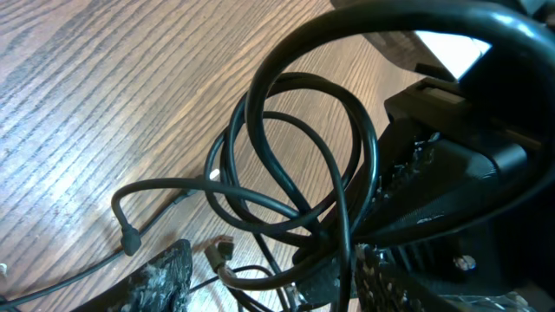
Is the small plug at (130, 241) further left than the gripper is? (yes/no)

yes

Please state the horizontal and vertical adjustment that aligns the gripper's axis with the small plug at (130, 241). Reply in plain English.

To center the small plug at (130, 241) on the tool axis, the gripper moves 5 in left and 3 in down.

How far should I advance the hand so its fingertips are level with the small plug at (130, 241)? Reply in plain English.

The axial distance from the jaws to the small plug at (130, 241) is 4 in.

